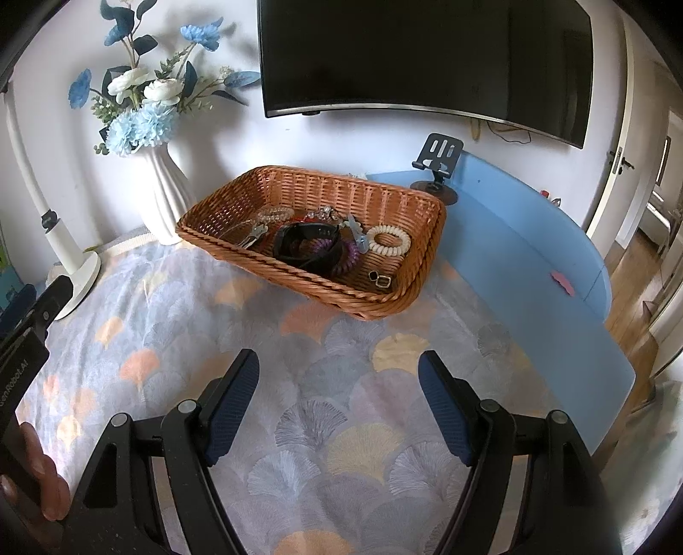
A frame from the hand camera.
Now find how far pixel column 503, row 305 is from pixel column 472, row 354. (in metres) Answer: My estimate is 0.087 m.
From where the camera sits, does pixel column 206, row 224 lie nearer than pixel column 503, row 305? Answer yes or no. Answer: No
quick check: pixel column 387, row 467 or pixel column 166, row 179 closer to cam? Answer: The nearer one is pixel column 387, row 467.
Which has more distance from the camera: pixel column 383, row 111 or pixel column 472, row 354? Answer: I think pixel column 383, row 111.
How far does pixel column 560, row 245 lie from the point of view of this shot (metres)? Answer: About 0.290 m.
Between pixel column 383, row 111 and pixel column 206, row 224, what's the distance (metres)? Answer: 0.382 m or so.
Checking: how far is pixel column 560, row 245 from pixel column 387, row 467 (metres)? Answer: About 0.380 m, straight-line.
